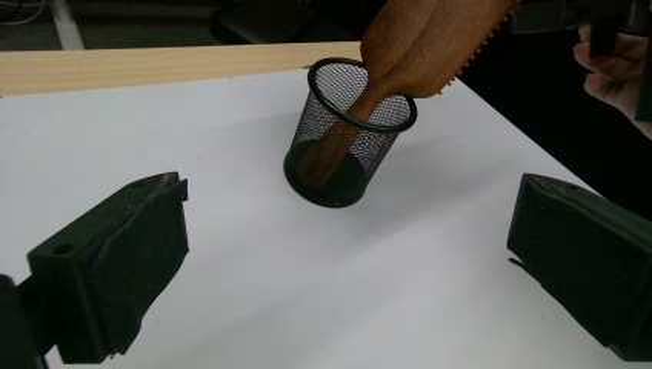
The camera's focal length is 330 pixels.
Q: From this vantage point, how far off is the spot at pixel <89, 22>? I need it in millimetres. A rough figure will do.
A: around 1408 millimetres
Q: Say the depth of the spot at pixel <382, 109>. I need it in millimetres. A rough figure will do.
A: around 289 millimetres
Q: The spot at pixel <117, 111> is how far from the camera? I need it in millimetres. A rough figure will do.
A: around 298 millimetres
Q: distance from camera to the spot at pixel <431, 102>? I need it in millimetres. A rough figure will do.
A: around 490 millimetres
Q: I want to know how far the spot at pixel <509, 354> is from the camera. I need it in millimetres. A rough figure will do.
A: around 262 millimetres
